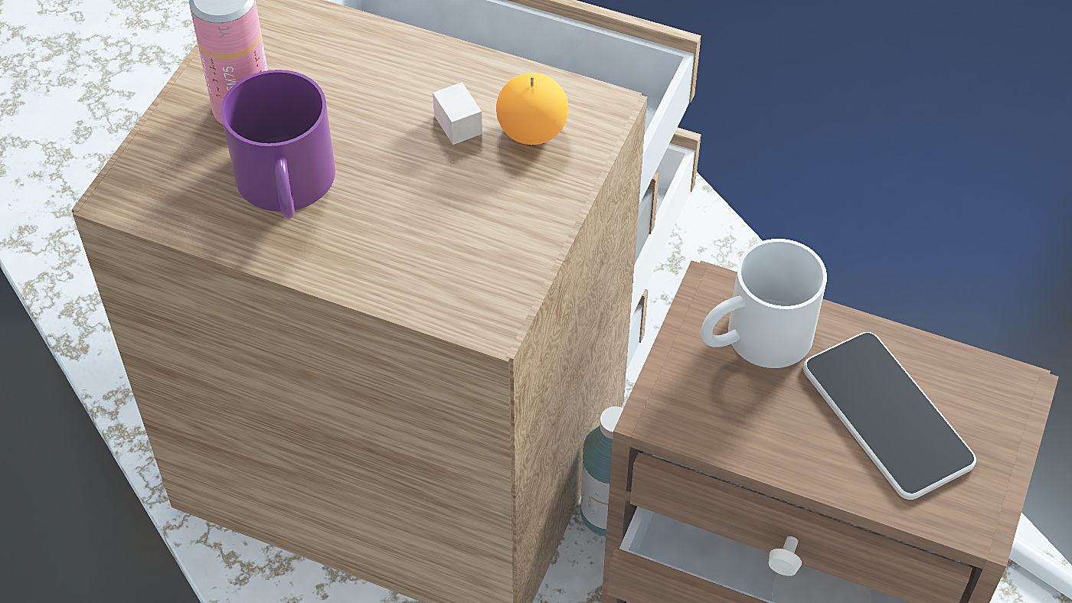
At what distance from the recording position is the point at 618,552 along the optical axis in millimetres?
1471

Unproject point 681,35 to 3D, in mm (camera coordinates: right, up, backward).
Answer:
(144, 265, -1686)

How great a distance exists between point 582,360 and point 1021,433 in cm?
40.3

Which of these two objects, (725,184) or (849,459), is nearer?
(849,459)

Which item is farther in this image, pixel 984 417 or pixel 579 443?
pixel 579 443

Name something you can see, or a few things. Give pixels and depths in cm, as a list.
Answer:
- phone [889, 415]: 142.1 cm

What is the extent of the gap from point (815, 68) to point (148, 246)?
2.26 meters

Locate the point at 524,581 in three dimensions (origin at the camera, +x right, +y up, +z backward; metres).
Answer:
(-0.012, -0.273, -1.652)

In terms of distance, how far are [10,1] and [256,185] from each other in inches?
40.85

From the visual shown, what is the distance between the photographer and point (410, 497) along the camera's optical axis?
156.3 cm

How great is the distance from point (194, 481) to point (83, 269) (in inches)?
15.39

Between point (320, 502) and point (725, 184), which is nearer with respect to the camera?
point (320, 502)

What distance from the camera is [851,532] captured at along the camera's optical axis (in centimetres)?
138.3

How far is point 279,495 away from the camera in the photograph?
5.483 feet

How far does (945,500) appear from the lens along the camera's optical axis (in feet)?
4.53

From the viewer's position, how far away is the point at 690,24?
3513 millimetres

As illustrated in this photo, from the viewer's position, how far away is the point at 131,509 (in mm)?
2818

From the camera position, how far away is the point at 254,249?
138.9 centimetres
